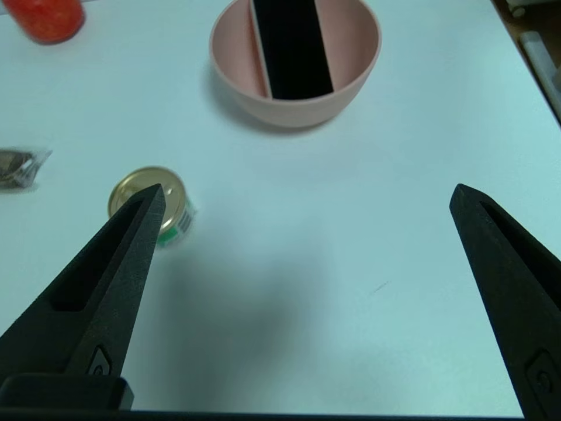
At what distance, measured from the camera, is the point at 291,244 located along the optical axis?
33.2 cm

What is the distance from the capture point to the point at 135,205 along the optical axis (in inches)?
4.20

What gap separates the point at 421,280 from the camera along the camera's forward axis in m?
0.31

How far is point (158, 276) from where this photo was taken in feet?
1.07

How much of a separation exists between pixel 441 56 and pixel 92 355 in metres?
0.45

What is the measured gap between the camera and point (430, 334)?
293mm

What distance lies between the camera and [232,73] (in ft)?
1.20

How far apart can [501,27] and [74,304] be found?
513mm

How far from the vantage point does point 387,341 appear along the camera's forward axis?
293mm

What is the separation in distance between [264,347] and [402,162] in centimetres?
21.0

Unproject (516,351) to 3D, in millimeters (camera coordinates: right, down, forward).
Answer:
(52, 31, 84)

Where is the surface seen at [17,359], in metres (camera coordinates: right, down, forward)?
(-0.044, 0.025, 0.062)

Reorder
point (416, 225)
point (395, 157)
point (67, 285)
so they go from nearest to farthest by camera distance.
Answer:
1. point (67, 285)
2. point (416, 225)
3. point (395, 157)

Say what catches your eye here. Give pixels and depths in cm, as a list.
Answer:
- bowl (300, 111): 31.8 cm

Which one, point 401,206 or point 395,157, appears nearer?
point 401,206

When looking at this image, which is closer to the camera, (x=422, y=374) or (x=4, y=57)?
(x=422, y=374)

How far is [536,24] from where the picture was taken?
59.45 inches

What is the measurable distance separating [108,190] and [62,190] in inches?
1.86
